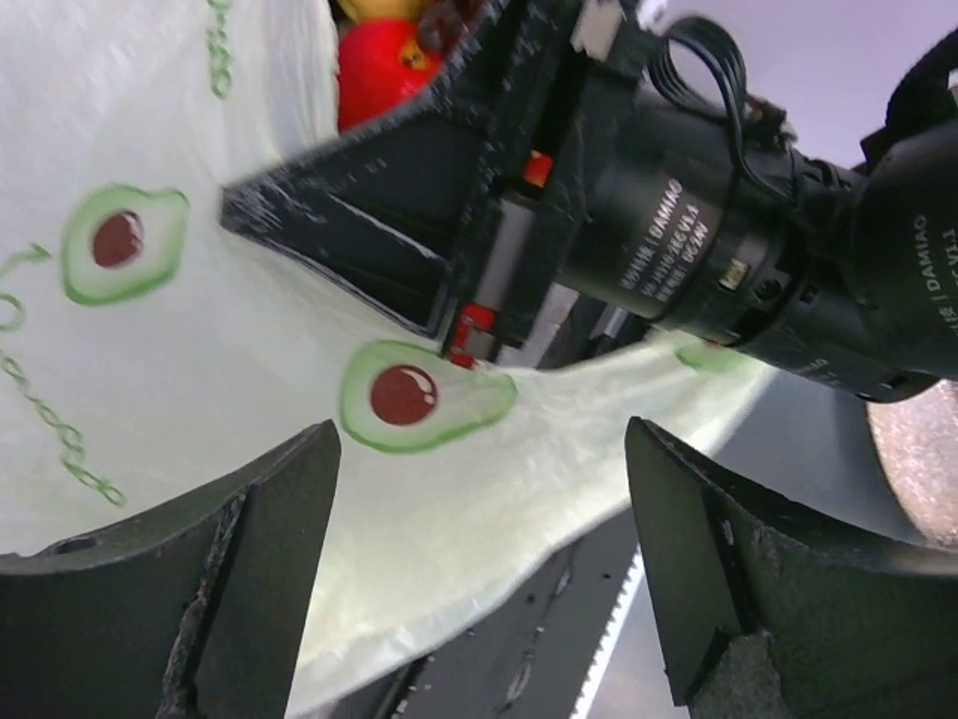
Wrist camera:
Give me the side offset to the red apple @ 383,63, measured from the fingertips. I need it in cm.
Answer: left by 5.5 cm
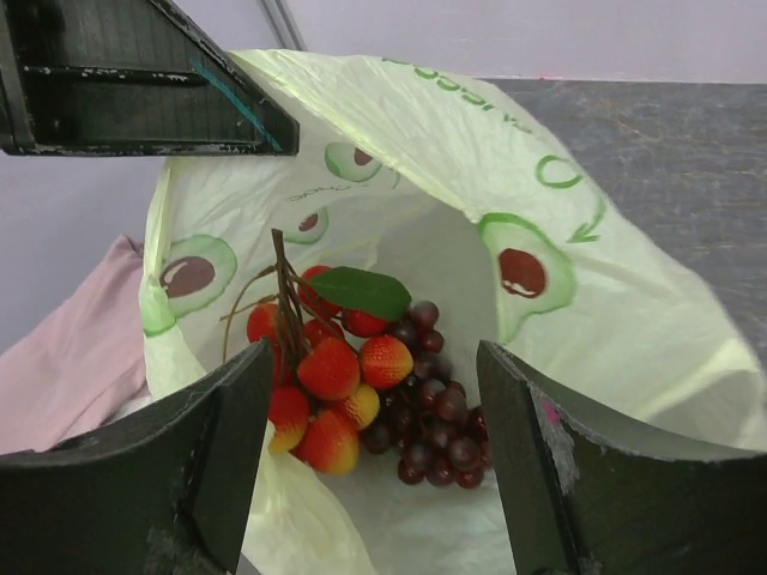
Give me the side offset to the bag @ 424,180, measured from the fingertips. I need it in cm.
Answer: right by 1.7 cm
